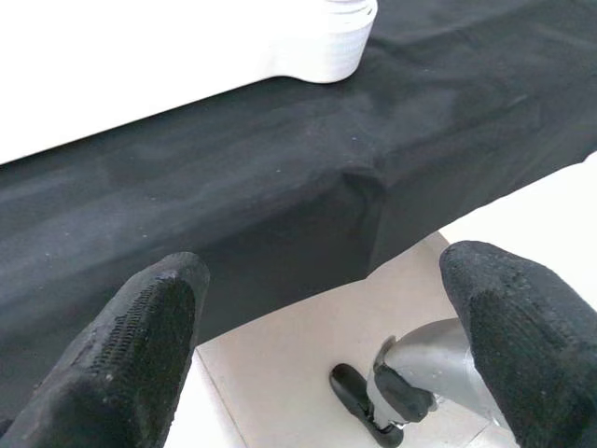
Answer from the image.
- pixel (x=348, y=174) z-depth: 206 millimetres.
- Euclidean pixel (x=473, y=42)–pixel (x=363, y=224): 150 millimetres.
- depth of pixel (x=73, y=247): 175 millimetres.
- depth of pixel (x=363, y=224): 230 millimetres.
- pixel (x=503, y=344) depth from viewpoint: 73 millimetres.
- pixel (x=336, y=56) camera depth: 218 millimetres.
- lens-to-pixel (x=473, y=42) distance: 253 millimetres.
